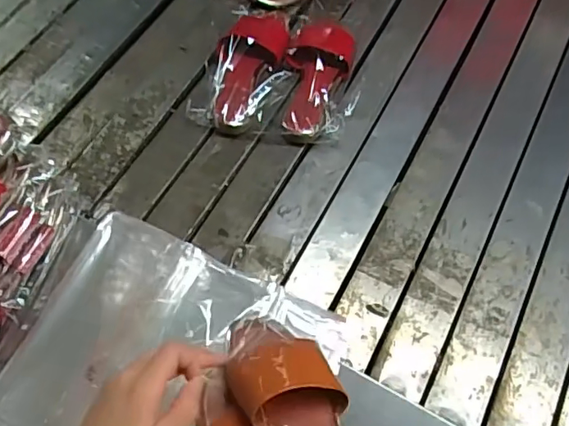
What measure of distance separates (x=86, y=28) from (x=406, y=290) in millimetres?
630

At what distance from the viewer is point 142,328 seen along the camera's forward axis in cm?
58.3

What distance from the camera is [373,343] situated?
61.5cm

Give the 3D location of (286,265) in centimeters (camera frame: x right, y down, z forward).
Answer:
(0.3, 6.4, 65.7)

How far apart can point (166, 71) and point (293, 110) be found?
21.0cm

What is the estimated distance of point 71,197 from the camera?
643mm

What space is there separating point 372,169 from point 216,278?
0.260 m

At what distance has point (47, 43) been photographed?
82.1 centimetres

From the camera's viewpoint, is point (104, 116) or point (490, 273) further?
point (104, 116)

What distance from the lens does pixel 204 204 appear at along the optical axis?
0.699 meters

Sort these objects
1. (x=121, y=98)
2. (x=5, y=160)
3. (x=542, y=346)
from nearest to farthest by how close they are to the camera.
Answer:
(x=5, y=160)
(x=542, y=346)
(x=121, y=98)

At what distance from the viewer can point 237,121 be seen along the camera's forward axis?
738 millimetres

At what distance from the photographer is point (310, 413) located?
18.91 inches

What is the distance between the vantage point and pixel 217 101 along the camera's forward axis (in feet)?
2.475

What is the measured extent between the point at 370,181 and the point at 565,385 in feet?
1.077

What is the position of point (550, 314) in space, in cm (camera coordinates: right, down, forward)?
(31.6, 12.1, 63.3)

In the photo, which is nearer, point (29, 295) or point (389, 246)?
point (29, 295)

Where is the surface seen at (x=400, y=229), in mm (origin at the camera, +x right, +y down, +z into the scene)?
(149, 22, 685)

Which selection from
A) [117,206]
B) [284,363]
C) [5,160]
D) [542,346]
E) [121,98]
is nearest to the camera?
[284,363]

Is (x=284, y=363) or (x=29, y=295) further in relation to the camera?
(x=29, y=295)

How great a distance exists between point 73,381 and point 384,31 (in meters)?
0.660

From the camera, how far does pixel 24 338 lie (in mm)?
595

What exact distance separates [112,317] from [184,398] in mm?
232
